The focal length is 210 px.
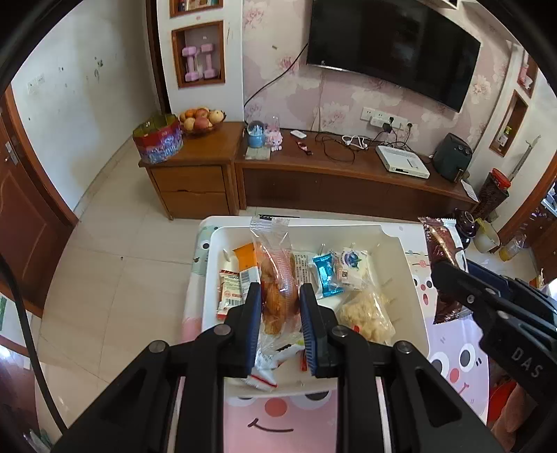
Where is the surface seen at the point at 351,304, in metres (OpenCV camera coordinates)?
(0.110, 0.101, 0.294)

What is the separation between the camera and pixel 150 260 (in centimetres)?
109.9

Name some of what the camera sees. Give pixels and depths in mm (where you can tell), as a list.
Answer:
- wooden sideboard [313, 174]: 1096 mm
- table [456, 352]
- pale puffed-snack bag [366, 314]: 282 mm
- white bin [414, 303]: 270 mm
- blue wrapper [326, 275]: 353 mm
- bar [442, 265]: 105 mm

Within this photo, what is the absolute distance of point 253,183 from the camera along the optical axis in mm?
1188

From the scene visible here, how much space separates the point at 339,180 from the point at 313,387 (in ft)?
3.464

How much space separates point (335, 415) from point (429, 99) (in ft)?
5.335

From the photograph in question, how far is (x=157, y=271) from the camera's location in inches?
41.92

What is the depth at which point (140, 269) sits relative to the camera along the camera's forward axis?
1062mm

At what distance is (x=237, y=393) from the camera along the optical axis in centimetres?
20.2

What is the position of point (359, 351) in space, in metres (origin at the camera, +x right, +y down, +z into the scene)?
(0.030, 0.041, 0.065)

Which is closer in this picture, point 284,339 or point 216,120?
point 284,339

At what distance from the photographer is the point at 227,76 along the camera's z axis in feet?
2.911

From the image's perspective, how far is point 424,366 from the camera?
2.01 inches

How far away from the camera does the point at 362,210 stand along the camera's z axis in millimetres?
1293

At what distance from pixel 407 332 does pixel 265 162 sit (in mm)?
978

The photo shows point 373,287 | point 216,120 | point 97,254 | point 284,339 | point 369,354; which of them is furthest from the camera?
point 97,254

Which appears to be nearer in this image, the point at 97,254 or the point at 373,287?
the point at 373,287

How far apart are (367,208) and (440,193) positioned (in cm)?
52.4
